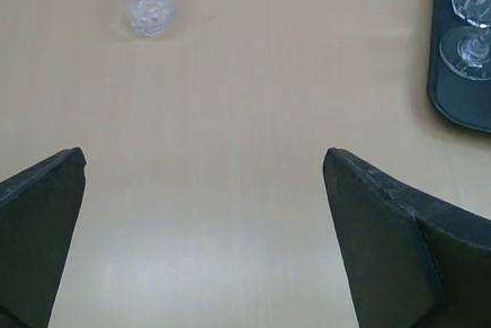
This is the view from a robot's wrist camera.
Question: If this photo were mirrored side-to-side, on which side of centre would the black tray at (478, 105) be: right or left?
Answer: left

Question: Within the frame, could more equal-width items be lined up side by side to the left of the black tray at (478, 105) than to its right?
Answer: yes

